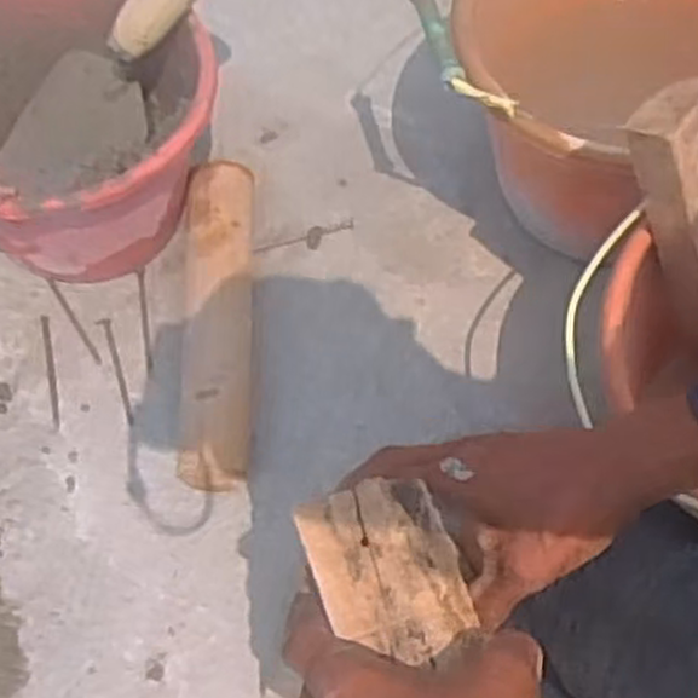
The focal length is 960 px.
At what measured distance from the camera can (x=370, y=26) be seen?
3.275 feet

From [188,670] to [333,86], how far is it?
1.851ft

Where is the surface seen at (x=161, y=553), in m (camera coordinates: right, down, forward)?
(-0.143, 0.158, 0.744)

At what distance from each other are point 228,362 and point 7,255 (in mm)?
212

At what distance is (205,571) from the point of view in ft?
2.430

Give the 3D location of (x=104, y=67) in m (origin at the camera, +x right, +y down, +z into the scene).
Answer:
(-0.194, -0.224, 0.840)

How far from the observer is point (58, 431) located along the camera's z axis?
2.627 ft

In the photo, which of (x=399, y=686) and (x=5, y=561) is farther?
(x=5, y=561)

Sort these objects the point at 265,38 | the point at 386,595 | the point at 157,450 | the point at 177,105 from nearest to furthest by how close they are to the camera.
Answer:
the point at 386,595 < the point at 157,450 < the point at 177,105 < the point at 265,38

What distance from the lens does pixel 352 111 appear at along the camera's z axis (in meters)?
0.955

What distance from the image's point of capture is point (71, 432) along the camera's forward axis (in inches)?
31.46

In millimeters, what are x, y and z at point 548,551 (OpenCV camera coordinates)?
(93, 94, 434)

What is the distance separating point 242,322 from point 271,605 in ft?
0.775

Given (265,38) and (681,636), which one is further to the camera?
(265,38)

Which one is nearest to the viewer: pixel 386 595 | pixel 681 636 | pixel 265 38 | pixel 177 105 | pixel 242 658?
pixel 386 595

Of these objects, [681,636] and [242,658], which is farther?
[242,658]

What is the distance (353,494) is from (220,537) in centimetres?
37.7

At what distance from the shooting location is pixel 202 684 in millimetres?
699

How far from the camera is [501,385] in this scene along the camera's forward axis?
0.821 metres

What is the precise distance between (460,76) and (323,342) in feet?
0.836

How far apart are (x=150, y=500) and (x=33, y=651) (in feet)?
0.456

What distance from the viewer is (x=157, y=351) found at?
2.745 ft

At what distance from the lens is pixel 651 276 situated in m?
0.633
